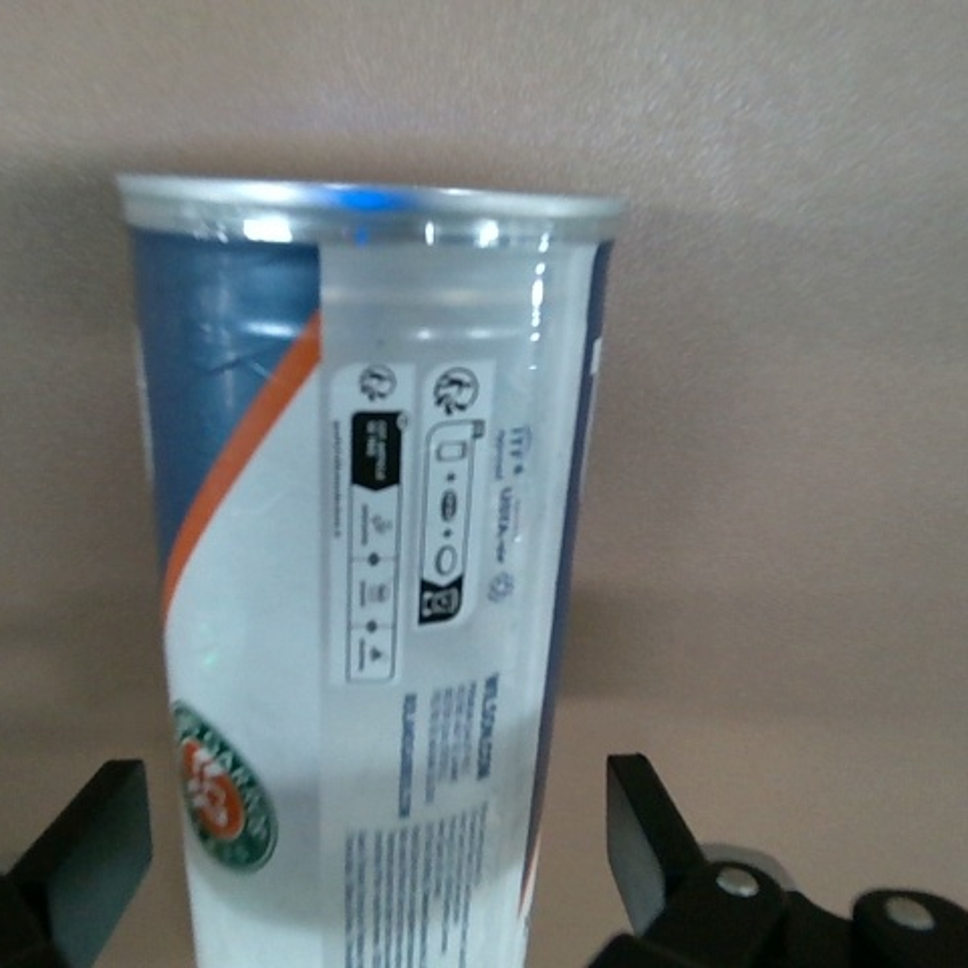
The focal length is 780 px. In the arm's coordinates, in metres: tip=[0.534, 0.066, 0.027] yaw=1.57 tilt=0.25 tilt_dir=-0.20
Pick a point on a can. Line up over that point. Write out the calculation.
Can: pixel (370, 368)
Spot straight below the gripper: (378, 771)
Gap right in the picture ≈ 0.006 m
Gap up in the picture ≈ 0.094 m
Picture right, in the arm's axes = (cos(yaw), sin(yaw)) = (cos(1.57), sin(1.57)) = (0.001, 1.000)
Picture up, in the arm's axes = (-sin(yaw), cos(yaw)) = (-1.000, 0.001)
Move = gap right × picture right + gap up × picture up = 0.006 × (0.001, 1.000) + 0.094 × (-1.000, 0.001) = (-0.094, 0.006) m
Target = tip + move = (0.534, 0.066) + (-0.094, 0.006) = (0.440, 0.072) m
Length of the move = √((-0.094)² + 0.006²) = 0.094 m
Already lined up (within 0.02 m)? 0.094 ≥ 0.02, so no
